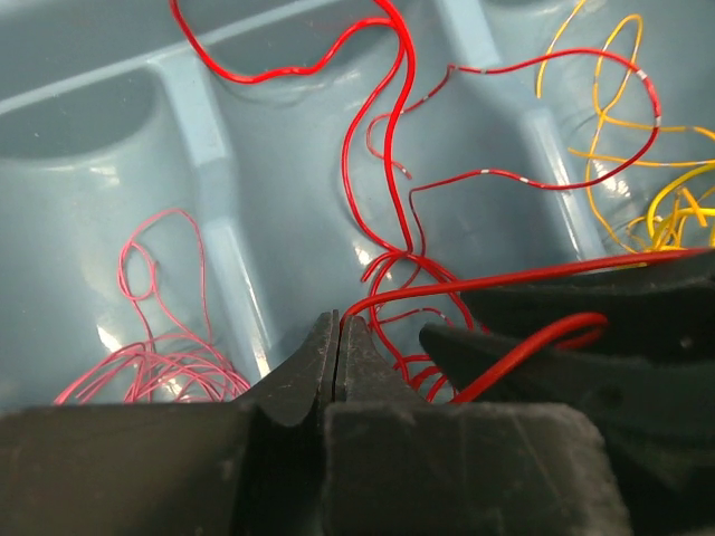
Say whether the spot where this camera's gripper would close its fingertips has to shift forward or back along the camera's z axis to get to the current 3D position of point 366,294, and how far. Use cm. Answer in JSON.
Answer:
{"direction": "forward", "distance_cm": 7.3}

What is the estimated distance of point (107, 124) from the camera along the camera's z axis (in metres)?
0.202

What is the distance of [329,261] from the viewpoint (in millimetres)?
220

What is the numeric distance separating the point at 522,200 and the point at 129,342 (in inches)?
7.74

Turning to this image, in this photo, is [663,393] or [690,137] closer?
[663,393]

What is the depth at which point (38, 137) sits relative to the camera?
7.76 inches

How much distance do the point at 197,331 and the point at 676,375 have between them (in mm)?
199

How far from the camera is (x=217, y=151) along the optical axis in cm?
17.9

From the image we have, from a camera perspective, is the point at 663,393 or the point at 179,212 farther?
the point at 179,212

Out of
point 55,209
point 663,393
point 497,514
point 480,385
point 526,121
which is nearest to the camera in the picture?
point 497,514

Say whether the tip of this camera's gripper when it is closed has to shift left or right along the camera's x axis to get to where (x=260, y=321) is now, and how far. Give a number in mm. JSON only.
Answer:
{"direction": "left", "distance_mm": 29}

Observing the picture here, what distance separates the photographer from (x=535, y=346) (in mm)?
110

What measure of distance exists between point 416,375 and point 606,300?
0.111m

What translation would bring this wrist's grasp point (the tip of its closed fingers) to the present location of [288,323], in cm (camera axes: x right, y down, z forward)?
(-2.2, 0.3, 1.9)

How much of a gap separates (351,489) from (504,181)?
16.4 cm

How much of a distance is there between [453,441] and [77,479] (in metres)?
0.027

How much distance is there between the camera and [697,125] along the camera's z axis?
21.3cm

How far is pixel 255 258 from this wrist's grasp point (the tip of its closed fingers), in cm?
4.1

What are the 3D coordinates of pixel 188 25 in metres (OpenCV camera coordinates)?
(-0.068, -0.098, 0.170)

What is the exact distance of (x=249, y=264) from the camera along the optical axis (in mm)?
156

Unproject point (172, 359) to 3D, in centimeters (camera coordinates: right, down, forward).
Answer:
(-9.5, 4.3, 21.9)

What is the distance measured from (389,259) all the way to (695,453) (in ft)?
0.542

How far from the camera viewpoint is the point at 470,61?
181 mm

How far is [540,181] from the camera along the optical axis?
15.7 cm

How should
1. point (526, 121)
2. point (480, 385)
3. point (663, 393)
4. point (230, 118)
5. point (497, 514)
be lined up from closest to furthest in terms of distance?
point (497, 514)
point (663, 393)
point (480, 385)
point (526, 121)
point (230, 118)

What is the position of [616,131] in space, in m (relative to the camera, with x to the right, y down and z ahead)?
(0.132, -0.074, 0.224)

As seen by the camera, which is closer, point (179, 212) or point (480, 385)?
point (480, 385)
